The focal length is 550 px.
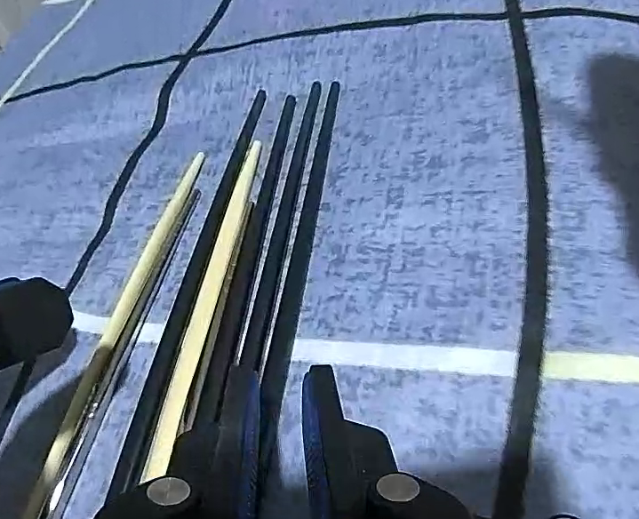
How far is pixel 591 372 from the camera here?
0.121m

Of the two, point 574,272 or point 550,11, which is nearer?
point 574,272

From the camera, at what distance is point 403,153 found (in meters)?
0.183

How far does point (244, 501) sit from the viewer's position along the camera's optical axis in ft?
0.269

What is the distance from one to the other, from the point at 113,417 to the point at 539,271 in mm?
131

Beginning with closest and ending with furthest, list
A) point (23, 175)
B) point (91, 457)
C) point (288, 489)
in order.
point (288, 489) → point (91, 457) → point (23, 175)

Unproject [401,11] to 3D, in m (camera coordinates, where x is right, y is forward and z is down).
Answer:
(0.040, 0.235, -0.115)

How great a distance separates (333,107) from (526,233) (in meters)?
0.095

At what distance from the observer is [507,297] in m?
0.141

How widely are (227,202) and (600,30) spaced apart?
0.167m

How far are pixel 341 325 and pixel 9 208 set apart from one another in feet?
0.611

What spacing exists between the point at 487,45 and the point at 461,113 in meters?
0.042

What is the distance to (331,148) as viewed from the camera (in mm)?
194

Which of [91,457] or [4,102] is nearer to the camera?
[91,457]

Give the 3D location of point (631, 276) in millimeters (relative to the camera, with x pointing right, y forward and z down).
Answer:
(85, 132, 5)

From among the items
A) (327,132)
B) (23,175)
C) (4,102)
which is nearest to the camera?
(327,132)

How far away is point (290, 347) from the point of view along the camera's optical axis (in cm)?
15.1

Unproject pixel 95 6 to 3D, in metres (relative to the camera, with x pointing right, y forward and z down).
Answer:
(-0.176, 0.377, -0.203)

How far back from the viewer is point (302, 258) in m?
0.169

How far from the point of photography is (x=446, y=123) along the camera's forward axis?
0.185m

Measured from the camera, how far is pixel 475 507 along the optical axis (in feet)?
0.367

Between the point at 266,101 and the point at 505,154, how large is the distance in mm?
104

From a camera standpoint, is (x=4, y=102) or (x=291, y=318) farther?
(x=4, y=102)
